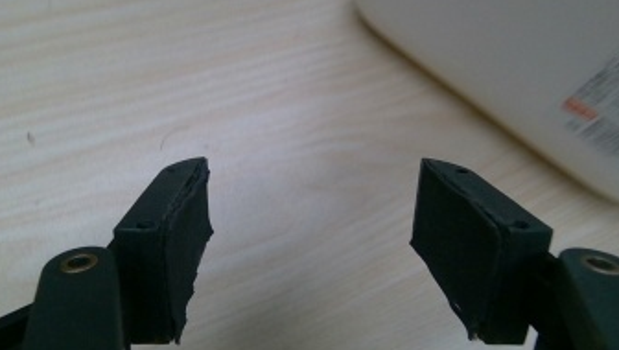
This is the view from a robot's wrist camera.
What's the camera's distance to the label at column 618, row 109 (centimetres)? Just the number.
12.3
Checking: how far is the point at column 395, row 142 from my camera right now (centimetres)? Just the number.
16.5
The point at column 94, row 153 — depth (centimetres)? Just the number.
14.8
How far away does the point at column 411, row 78 sit from the point where this was shot (centimetres)? Just the number.
18.1
I want to know how far the point at column 104, row 258 is from the camera. (in centimetres) Just the number.
6.6
The point at column 454, row 21 or the point at column 577, row 139: which one is farther away from the camera?
point at column 454, row 21
how far away is the point at column 170, row 203 from the camera in this shot
(in centimetres) Just the number.
7.7
How far off is the point at column 454, row 21 from the label at column 618, row 109 (centimetres)? Just the number.
6.6
